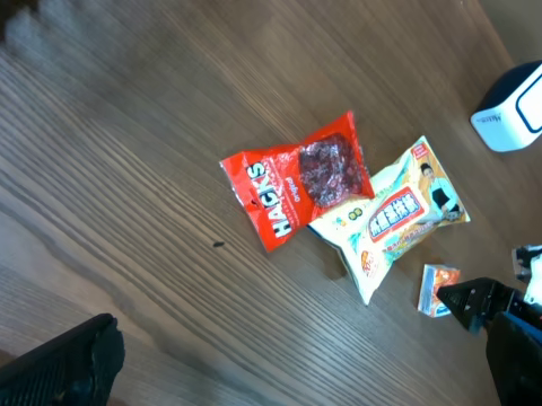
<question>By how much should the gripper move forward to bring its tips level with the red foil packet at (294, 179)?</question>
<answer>approximately 309mm</answer>
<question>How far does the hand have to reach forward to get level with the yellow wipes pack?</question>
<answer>approximately 335mm</answer>
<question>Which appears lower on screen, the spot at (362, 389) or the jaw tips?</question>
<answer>the spot at (362, 389)</answer>
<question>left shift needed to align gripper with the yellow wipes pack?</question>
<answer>no</answer>
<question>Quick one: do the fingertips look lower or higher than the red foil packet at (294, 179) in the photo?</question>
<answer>lower</answer>
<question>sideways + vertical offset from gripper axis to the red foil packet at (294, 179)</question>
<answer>13mm to the left / 84mm down</answer>
